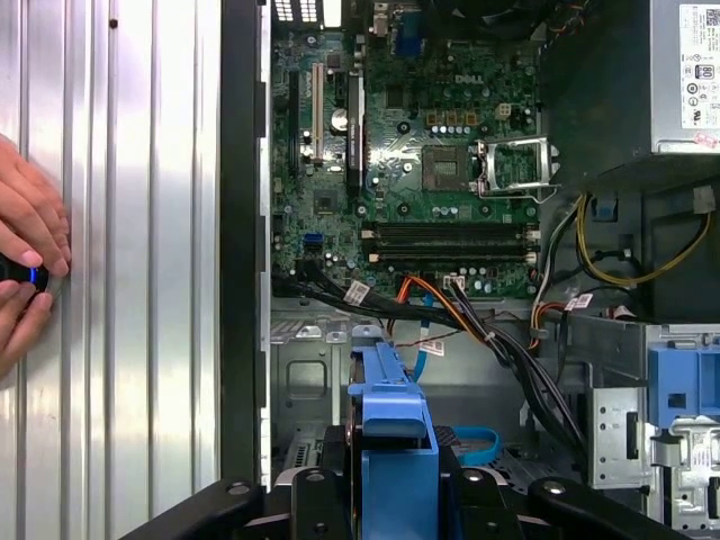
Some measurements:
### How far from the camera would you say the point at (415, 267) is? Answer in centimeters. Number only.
40.0

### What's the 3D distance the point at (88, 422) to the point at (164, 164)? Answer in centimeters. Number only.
25.2

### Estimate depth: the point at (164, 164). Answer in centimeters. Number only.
41.9

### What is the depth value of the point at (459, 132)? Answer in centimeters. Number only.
41.0

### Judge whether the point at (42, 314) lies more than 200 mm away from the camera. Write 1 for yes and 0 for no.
1

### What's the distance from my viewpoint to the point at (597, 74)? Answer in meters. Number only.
0.331

